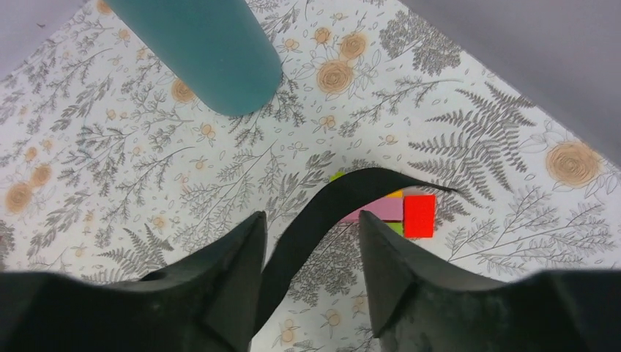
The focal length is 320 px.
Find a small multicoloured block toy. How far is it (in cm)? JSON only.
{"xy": [406, 213], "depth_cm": 27.4}
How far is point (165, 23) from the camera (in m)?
0.223
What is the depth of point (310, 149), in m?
0.333
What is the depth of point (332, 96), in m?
0.340
